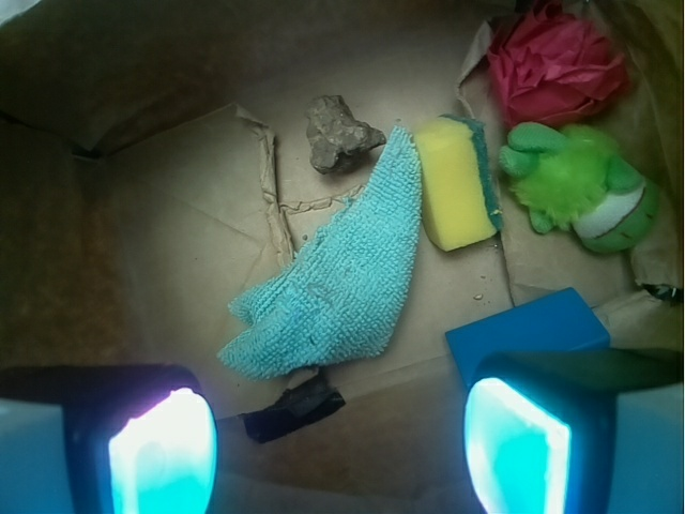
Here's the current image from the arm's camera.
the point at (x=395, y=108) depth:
0.182 m
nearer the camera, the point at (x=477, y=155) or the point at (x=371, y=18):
The point at (x=477, y=155)
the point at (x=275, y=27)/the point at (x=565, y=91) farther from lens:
The point at (x=275, y=27)
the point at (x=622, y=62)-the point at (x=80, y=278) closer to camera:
The point at (x=622, y=62)
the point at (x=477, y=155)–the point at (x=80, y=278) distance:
0.192 m
